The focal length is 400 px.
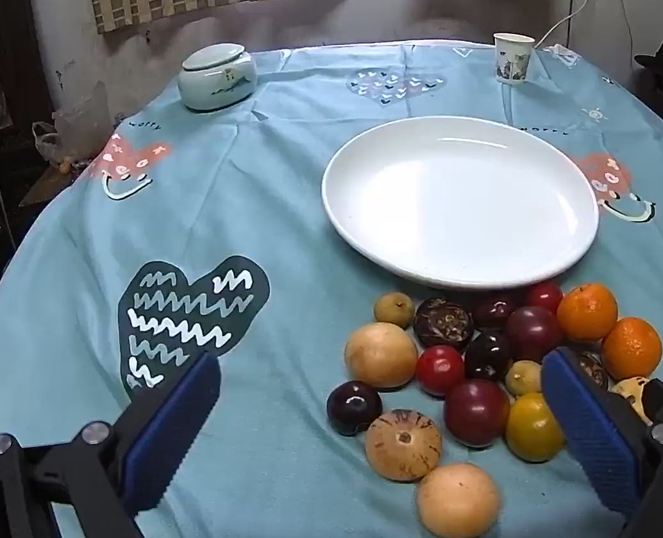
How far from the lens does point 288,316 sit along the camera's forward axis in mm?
293

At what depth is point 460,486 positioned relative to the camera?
0.553 feet

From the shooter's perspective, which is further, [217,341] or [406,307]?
[217,341]

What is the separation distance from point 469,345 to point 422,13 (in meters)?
1.196

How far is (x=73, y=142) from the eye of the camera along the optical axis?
939 millimetres

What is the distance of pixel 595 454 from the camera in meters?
0.070

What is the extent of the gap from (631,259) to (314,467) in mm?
320

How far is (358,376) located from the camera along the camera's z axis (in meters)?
0.237

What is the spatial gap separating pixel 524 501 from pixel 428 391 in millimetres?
92

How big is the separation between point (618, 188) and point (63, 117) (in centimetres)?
124.9

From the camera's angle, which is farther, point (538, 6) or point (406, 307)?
point (538, 6)

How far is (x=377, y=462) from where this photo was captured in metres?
0.192

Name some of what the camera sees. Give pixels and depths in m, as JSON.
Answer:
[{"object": "empty white plate", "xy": [458, 200], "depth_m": 0.359}, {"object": "striped melon", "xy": [402, 444], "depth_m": 0.191}, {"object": "paper cup", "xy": [512, 57], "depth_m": 0.536}, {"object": "lidded ceramic jar", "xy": [217, 77], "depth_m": 0.544}]

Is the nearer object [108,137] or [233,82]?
[233,82]

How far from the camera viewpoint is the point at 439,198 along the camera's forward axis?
363mm

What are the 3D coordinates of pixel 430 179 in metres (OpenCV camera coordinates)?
(0.100, -0.091, 0.386)

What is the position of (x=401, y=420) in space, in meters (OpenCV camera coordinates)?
(0.036, 0.082, 0.200)

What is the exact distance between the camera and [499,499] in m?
0.166
